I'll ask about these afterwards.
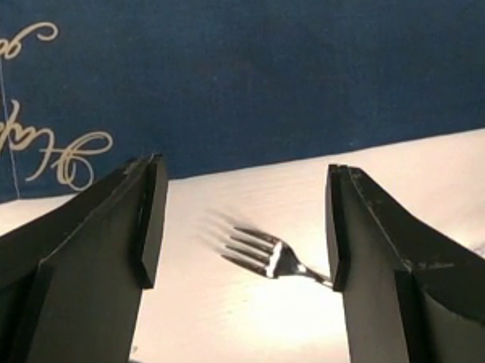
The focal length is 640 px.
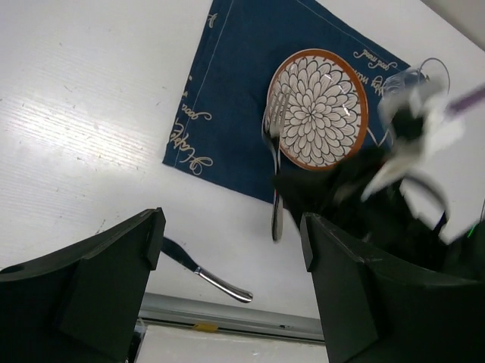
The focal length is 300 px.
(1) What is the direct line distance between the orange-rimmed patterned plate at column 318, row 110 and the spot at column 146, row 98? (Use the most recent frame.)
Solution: approx 29.4 cm
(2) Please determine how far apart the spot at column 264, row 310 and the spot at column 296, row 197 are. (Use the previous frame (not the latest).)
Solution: About 7.8 cm, straight-line.
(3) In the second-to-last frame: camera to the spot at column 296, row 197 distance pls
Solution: It's roughly 43.1 cm from the lens.
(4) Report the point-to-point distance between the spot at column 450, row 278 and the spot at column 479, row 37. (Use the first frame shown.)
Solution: approx 42.7 cm
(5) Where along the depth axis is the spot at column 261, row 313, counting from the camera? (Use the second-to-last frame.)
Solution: Roughly 43.4 cm.
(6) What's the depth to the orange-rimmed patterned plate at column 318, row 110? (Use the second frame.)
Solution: Close to 53.2 cm.
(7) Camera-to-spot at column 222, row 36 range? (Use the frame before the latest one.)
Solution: Its depth is about 39.4 cm.
